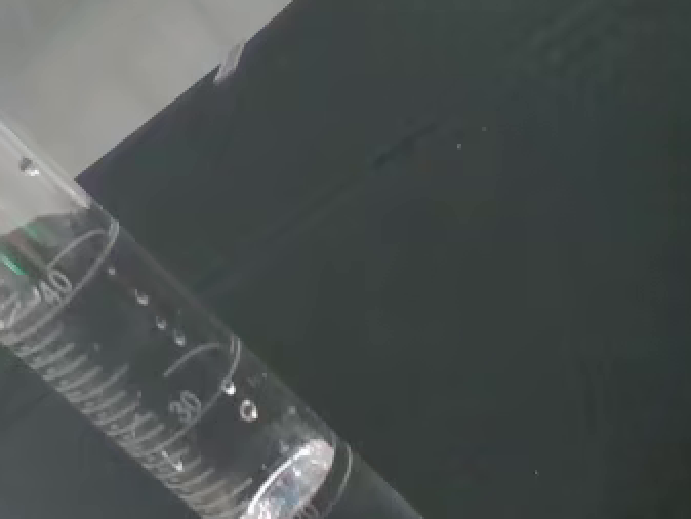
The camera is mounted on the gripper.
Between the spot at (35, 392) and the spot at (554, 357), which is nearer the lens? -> The spot at (554, 357).
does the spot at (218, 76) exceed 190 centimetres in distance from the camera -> No.
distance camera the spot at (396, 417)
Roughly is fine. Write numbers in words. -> Thirty-six centimetres.
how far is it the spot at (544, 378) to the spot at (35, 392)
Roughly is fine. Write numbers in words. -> Thirty-five centimetres.
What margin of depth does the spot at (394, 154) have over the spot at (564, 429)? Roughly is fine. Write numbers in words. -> Twenty centimetres.
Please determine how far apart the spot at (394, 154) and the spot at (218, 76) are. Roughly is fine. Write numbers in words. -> Thirty-three centimetres.
